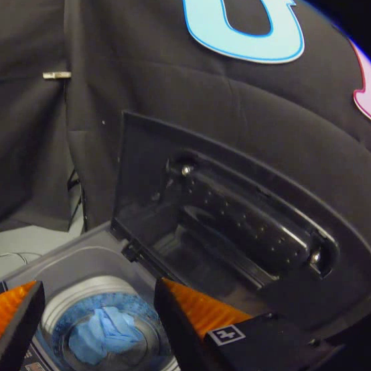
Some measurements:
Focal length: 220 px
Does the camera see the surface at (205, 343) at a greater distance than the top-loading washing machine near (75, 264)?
no
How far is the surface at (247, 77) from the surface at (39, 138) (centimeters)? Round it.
77
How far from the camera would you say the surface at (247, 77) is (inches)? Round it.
17
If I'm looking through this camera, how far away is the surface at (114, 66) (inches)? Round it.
24
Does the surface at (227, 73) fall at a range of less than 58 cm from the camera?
yes
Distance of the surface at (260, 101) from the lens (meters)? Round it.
0.44
